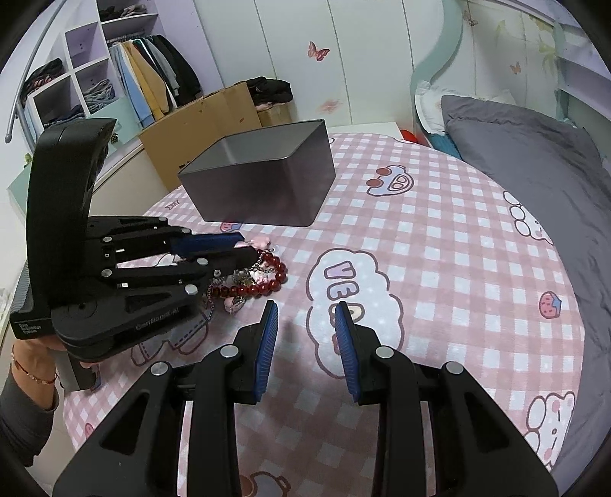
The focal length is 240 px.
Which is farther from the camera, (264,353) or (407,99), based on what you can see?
(407,99)

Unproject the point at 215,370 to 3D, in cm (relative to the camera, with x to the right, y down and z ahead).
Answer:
(-2.9, 3.9, 6.5)

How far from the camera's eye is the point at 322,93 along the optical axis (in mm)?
1148

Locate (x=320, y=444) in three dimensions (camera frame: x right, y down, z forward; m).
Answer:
(0.008, 0.099, 0.090)

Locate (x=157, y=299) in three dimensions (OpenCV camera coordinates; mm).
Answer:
(-71, 24, 97)

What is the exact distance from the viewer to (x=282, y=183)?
18.0 cm

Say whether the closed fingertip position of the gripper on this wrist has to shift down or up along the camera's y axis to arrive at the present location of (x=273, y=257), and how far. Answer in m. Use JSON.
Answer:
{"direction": "up", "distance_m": 0.030}

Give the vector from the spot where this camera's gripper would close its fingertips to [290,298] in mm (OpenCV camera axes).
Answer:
(-11, -3, 31)

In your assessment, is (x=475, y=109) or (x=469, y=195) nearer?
(x=469, y=195)

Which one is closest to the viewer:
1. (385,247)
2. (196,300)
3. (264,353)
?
(264,353)

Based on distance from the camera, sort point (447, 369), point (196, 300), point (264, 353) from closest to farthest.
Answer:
point (447, 369) < point (264, 353) < point (196, 300)

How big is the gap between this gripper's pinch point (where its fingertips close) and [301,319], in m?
0.019

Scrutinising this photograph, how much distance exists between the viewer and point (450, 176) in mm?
214

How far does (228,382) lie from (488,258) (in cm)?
18.0

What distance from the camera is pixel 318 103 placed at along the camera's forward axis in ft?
3.941

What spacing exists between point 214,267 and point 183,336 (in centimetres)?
6.8

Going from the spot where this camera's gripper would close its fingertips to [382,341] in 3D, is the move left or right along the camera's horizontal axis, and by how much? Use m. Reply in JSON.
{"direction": "right", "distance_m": 0.043}

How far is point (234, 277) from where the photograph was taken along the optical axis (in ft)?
0.578

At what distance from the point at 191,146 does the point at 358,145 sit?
2.440 ft

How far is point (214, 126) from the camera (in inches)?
27.79

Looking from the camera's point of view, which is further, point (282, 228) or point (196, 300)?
point (282, 228)

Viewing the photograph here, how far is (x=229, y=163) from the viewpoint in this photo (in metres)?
0.187

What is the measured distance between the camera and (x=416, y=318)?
12.6cm

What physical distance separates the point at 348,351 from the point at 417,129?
1.372m

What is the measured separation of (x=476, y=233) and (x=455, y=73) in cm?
135.8

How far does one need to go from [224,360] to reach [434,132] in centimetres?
118.5

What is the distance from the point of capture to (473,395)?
48 millimetres
